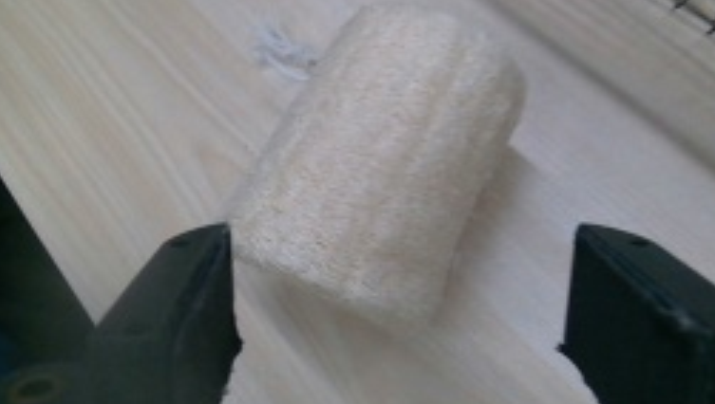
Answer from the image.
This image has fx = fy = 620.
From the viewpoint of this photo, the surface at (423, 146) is 0.15 metres away.
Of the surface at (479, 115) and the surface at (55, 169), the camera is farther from the surface at (55, 169).
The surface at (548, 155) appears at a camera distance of 0.20 metres.
